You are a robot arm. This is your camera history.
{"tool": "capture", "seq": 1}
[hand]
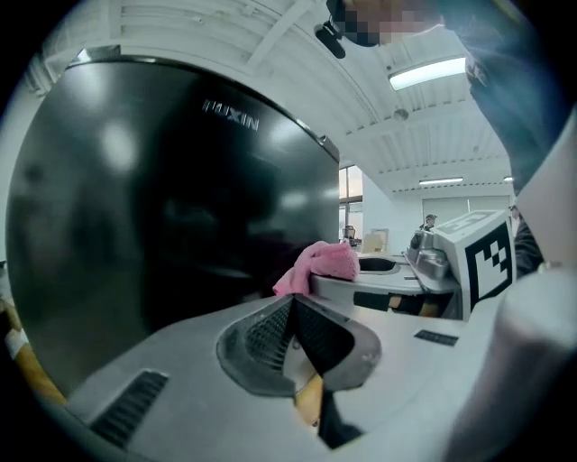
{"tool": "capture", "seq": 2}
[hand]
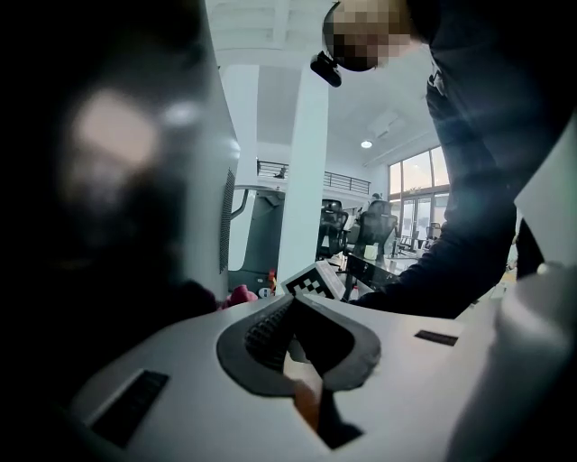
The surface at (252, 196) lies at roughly 1.22 meters from the camera.
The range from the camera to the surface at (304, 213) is 0.80 meters.
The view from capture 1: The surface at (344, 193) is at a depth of 6.32 meters.
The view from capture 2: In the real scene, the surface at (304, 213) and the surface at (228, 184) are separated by 0.59 meters, point to point.
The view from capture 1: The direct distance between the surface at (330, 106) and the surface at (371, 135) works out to 0.86 meters.
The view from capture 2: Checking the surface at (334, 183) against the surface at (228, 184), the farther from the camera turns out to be the surface at (334, 183).
